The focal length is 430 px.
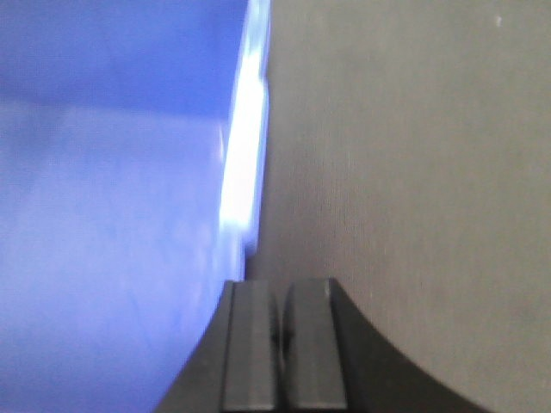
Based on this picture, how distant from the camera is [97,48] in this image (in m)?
0.427

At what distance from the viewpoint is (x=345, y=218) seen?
0.442 metres

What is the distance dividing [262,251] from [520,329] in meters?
0.249

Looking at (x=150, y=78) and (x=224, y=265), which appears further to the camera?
(x=150, y=78)

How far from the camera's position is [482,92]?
0.548 m

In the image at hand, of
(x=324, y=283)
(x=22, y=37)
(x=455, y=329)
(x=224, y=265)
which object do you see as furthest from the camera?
(x=22, y=37)

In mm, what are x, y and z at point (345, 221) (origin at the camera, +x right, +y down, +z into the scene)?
(74, 30, 440)

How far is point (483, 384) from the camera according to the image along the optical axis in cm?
36.9

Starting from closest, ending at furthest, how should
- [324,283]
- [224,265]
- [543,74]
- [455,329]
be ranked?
[324,283]
[224,265]
[455,329]
[543,74]

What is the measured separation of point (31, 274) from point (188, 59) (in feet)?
0.823

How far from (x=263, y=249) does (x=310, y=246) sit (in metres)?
0.046

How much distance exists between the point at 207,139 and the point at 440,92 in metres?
0.302

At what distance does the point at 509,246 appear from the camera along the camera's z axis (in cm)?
43.7

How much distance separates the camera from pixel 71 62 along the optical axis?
1.460ft

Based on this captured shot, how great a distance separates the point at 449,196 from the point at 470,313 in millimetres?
126

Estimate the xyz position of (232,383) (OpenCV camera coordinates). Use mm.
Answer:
(-8, 35, 78)

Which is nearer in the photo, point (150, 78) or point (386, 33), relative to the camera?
point (150, 78)

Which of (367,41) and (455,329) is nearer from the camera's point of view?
(455,329)

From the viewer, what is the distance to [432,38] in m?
0.597

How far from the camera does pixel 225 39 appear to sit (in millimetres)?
397

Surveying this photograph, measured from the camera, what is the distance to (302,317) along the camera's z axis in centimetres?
9.7

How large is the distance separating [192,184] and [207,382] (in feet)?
1.232

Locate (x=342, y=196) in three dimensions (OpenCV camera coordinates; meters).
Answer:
(0.073, 0.004, 0.455)
